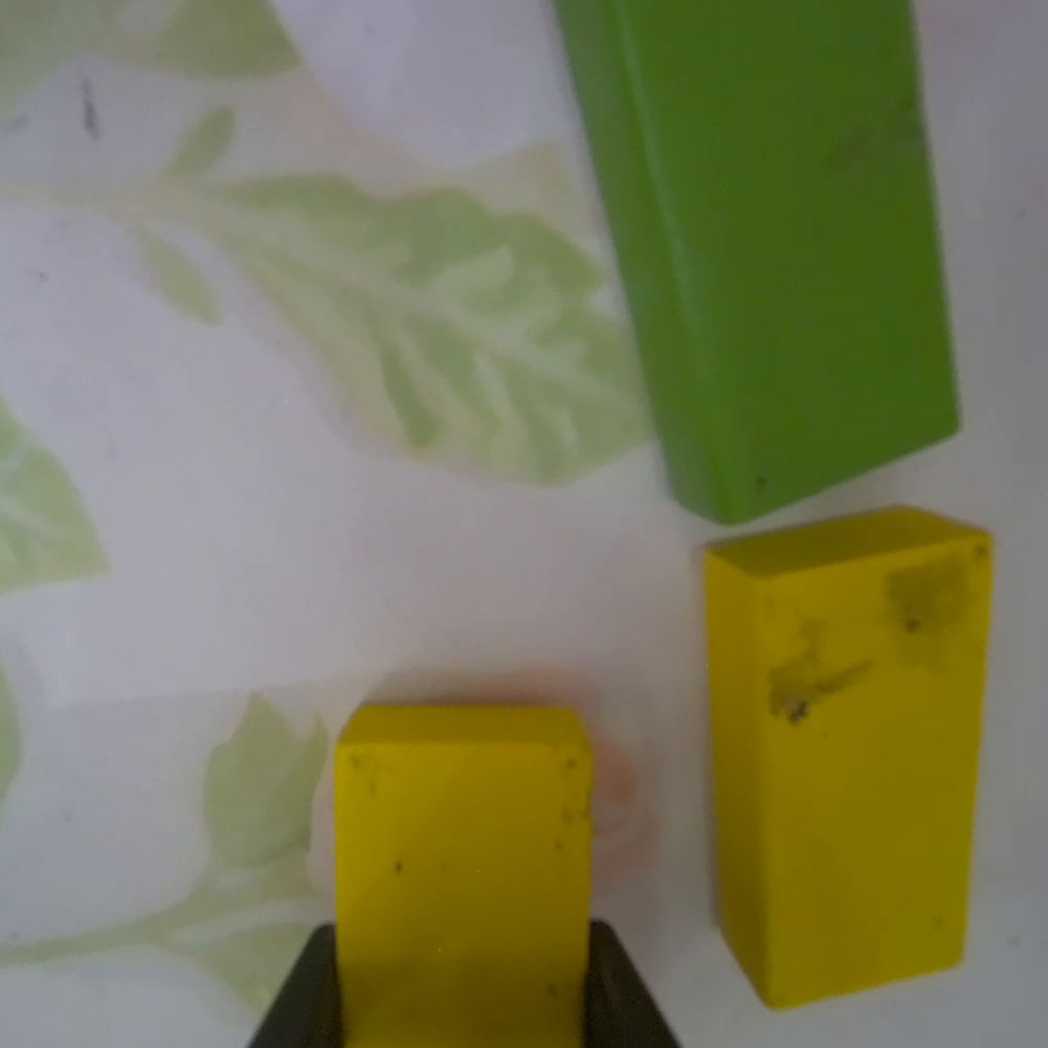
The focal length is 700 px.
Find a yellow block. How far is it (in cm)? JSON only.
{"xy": [850, 603], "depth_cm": 8.4}
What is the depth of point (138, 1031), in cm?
10.8
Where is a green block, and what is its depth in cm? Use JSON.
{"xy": [739, 36], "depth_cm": 7.0}
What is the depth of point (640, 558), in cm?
9.5
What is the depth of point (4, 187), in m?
0.08
